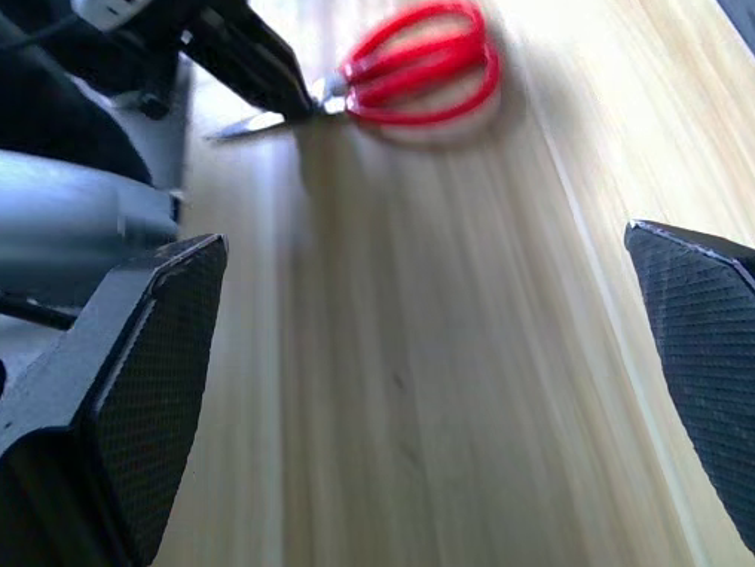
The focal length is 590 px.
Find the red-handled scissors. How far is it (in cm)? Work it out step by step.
Pixel: (375, 76)
Edge pixels: (317, 109), (491, 41)
Apparent size = √((491 - 317)² + (109 - 41)²) = 187 px
Actual size ≈ 9.7 cm
Depth = focal length · actual size / apparent size = 590 · 9.7 / 187 = 30.6 cm
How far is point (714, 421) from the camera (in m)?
0.079
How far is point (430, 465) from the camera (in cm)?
21.0
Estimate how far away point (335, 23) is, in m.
0.352
